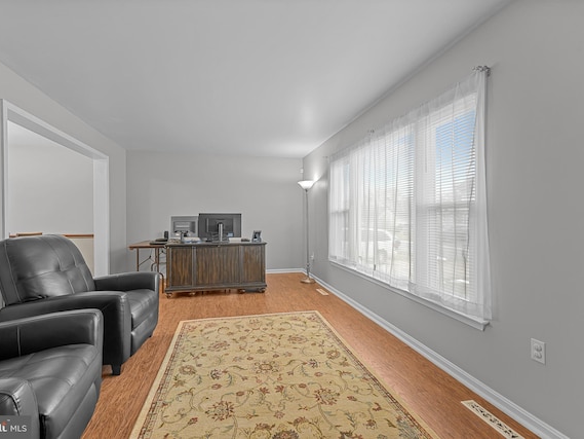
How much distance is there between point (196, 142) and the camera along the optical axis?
511 centimetres

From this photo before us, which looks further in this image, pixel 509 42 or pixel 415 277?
pixel 415 277

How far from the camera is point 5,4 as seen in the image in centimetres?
179

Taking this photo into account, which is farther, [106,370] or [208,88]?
[208,88]

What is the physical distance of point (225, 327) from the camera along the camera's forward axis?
3.25 meters

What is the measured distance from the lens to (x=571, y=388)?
4.91 feet

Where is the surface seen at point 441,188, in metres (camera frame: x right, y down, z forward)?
(1.18, -0.24, 2.32)

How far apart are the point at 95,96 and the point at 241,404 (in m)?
3.37

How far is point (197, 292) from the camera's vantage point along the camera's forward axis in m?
4.83

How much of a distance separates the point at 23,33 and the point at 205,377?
112 inches

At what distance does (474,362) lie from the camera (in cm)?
206

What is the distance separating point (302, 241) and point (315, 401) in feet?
15.1

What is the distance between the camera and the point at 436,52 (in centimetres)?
236

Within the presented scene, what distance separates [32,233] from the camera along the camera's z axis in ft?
17.3

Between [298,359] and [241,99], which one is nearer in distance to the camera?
[298,359]

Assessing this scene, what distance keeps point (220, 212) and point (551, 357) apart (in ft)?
17.9

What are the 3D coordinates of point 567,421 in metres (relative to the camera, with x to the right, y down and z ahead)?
(1.41, 1.03, 1.52)

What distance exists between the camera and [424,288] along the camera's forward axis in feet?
8.28

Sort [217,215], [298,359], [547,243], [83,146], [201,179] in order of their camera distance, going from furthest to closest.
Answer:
[201,179], [217,215], [83,146], [298,359], [547,243]

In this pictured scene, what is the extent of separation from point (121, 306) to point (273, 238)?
13.8 feet

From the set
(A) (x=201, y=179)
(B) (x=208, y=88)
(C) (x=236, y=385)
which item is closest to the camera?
(C) (x=236, y=385)

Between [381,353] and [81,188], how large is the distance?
19.5 feet

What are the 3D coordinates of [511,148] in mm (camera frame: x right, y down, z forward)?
(1345, -434, 1805)
